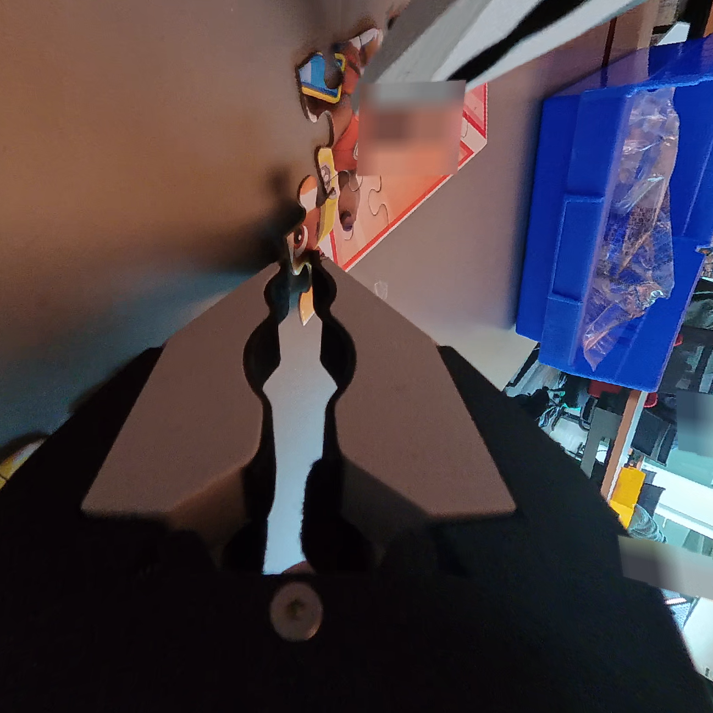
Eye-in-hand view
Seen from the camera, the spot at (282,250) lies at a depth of 14.7 cm.
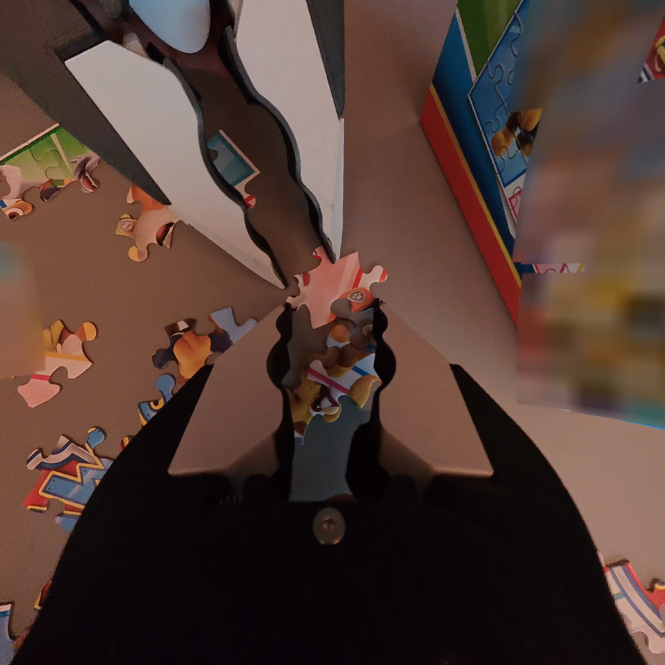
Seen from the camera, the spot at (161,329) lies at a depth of 15.5 cm.
